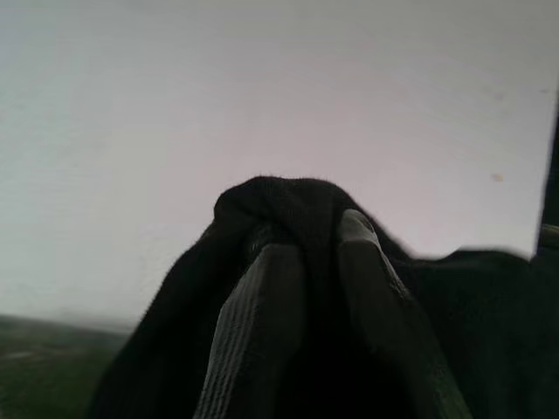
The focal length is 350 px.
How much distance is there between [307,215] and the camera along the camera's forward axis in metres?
0.089

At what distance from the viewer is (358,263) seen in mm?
69

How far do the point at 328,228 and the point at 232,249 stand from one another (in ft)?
0.088

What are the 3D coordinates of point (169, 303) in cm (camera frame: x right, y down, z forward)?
(-2.8, 2.5, 8.9)

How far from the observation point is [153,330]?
8.5 cm

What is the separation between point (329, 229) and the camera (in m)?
0.086

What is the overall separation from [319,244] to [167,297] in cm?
4.2

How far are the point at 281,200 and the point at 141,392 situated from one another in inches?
2.22

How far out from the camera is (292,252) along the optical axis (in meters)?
0.072

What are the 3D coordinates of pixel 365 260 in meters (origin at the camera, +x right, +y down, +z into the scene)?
(0.017, 0.011, 0.070)

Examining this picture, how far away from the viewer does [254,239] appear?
0.087 m

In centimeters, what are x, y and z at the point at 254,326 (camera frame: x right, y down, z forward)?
(-0.4, 2.0, 5.8)

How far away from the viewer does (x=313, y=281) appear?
7.5 cm

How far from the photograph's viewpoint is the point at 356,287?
6.5cm

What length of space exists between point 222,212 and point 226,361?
0.210 ft

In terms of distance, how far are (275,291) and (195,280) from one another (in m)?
0.034

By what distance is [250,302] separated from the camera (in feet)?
0.205
